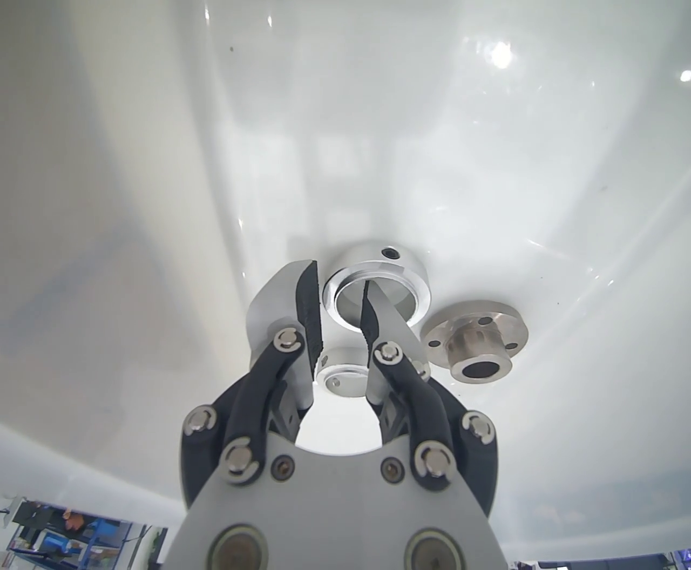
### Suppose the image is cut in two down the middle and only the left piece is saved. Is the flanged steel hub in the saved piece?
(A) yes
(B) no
B

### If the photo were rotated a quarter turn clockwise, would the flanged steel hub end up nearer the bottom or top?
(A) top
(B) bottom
B

